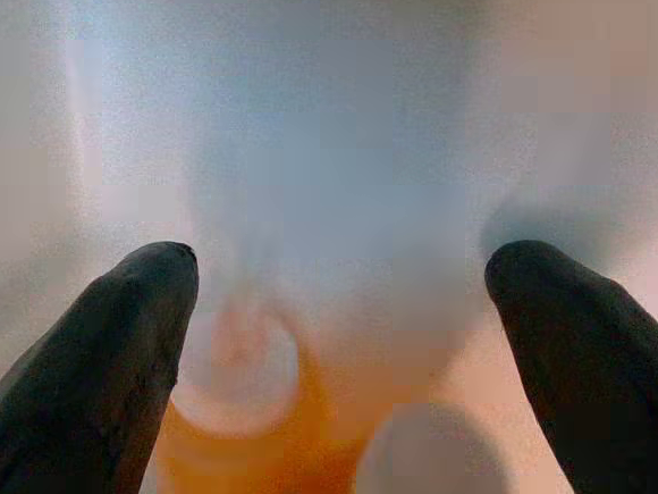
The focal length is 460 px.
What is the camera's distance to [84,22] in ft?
0.39

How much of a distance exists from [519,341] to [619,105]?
4.9cm

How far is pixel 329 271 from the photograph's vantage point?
116mm

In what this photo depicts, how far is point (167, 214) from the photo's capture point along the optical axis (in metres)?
0.13

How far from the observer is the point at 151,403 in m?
0.07

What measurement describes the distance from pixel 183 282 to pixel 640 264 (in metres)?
0.09

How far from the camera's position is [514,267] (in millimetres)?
96

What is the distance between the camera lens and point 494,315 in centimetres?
10.5

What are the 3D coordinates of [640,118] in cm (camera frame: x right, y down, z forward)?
(5.8, -2.4, 8.5)

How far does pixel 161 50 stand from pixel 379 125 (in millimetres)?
58

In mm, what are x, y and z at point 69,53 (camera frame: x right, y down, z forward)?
(-73, -54, 123)

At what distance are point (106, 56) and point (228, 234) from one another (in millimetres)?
58

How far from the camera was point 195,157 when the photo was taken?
0.12 metres

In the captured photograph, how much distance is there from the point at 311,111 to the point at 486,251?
50 millimetres

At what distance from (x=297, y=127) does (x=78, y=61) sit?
0.07m

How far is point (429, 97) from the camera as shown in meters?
0.10

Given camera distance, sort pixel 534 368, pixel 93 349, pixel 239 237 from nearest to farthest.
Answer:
pixel 93 349, pixel 534 368, pixel 239 237

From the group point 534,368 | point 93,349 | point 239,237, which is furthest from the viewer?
point 239,237

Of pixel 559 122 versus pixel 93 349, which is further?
pixel 559 122

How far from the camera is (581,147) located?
0.293ft

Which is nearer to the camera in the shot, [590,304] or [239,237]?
[590,304]

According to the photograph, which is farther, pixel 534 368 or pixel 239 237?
pixel 239 237

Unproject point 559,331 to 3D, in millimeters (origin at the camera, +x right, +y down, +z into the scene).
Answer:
(39, 14, 79)
